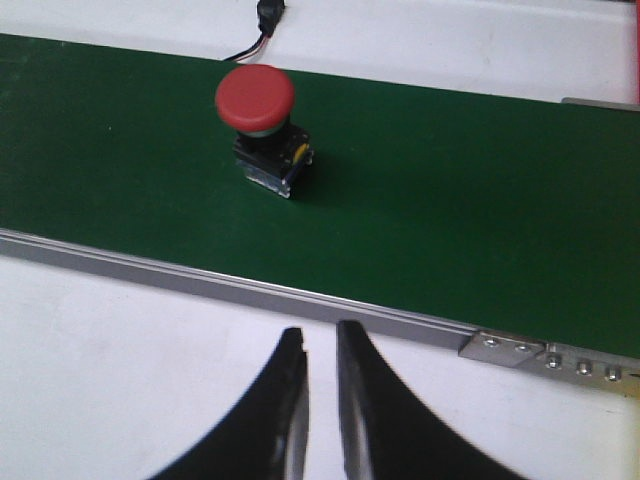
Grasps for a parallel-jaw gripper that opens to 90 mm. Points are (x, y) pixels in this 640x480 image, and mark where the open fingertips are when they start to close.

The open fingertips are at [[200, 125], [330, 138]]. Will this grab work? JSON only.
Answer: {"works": true}

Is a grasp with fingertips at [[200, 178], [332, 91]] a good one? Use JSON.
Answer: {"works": true}

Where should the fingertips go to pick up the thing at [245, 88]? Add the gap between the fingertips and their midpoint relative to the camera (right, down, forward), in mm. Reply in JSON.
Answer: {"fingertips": [[209, 145], [320, 113]], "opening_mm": 59, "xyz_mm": [-26, -51, 252]}

